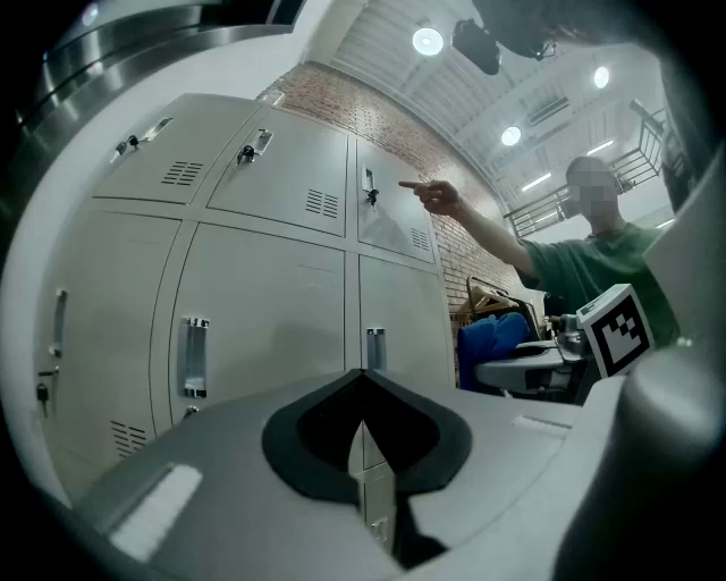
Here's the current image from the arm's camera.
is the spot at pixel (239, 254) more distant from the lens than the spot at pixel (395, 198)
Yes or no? No
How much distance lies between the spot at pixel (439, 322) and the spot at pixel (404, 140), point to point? Straight line: 3239 mm.
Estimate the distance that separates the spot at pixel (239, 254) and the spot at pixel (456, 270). It's about 2028 mm.
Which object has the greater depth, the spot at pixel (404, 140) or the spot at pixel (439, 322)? I think the spot at pixel (404, 140).
